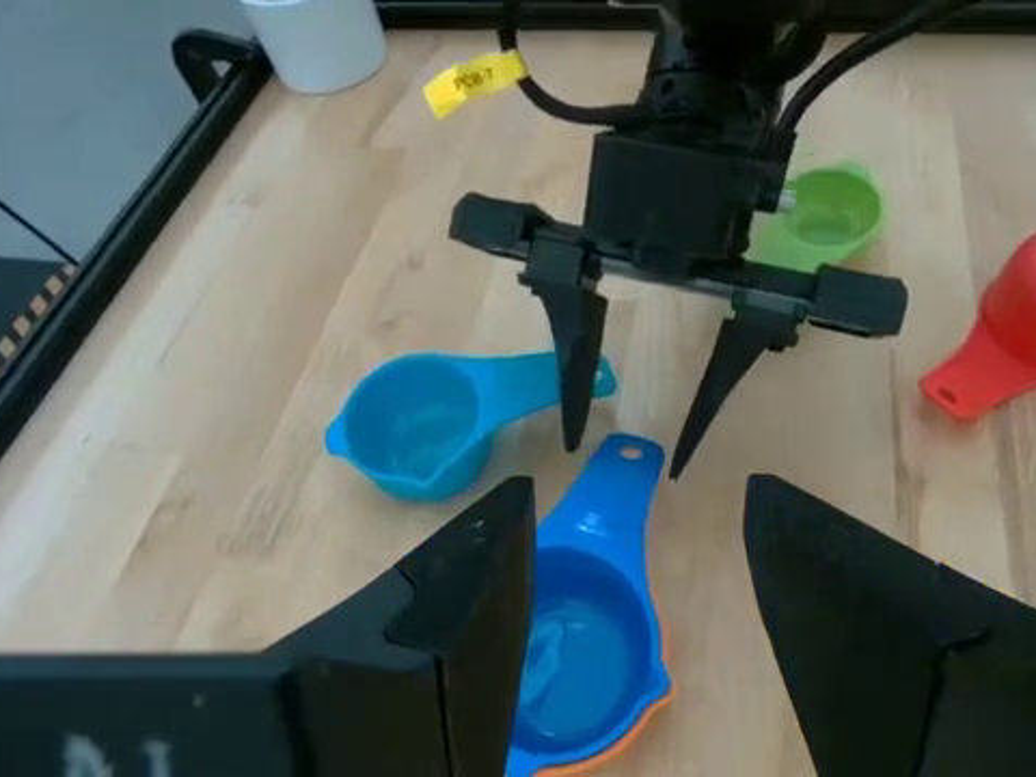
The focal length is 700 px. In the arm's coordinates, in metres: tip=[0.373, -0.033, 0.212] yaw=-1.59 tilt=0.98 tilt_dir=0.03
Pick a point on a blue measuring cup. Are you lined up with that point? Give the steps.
Blue measuring cup: pixel (430, 406)
Going straight down, the gripper lands at: (644, 728)
Gap right in the image ≈ -0.104 m
Gap up in the image ≈ 0.167 m
Image right, in the arm's axes = (cos(yaw), sin(yaw)) = (cos(-1.59), sin(-1.59)) = (-0.019, -1.000)
Image up, in the arm's axes = (-sin(yaw), cos(yaw)) = (1.000, -0.019)
Move = gap right * image right + gap up * image up = -0.104 * (-0.019, -1.000) + 0.167 * (1.000, -0.019) = (0.169, 0.101) m
Goal = tip + move = (0.373, -0.033) + (0.169, 0.101) = (0.542, 0.068) m
Length of the move = sqrt(0.169^2 + 0.101^2) = 0.197 m
Lined up (within 0.02 m)? 0.197 >= 0.02, so no
